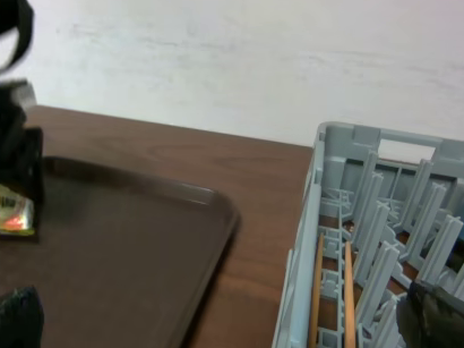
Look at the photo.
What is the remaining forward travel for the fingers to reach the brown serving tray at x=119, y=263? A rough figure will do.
~21 centimeters
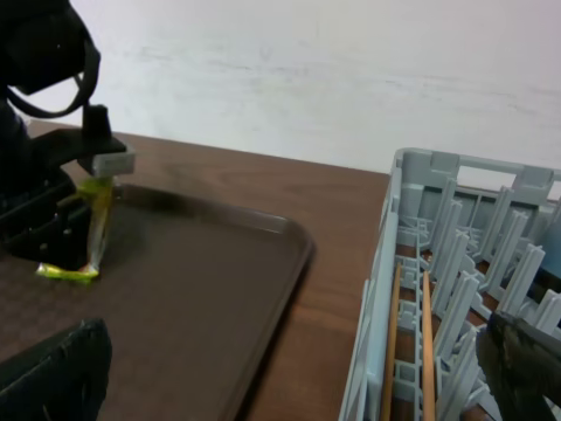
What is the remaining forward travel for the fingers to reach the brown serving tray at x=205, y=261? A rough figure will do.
~26 centimeters
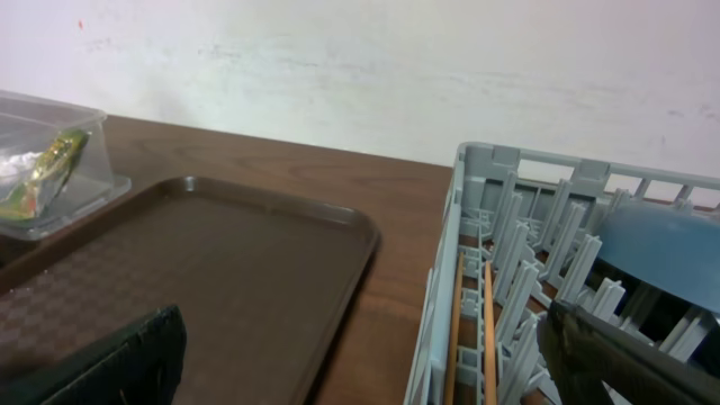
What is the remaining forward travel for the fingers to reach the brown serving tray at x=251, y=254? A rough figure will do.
~25 centimeters
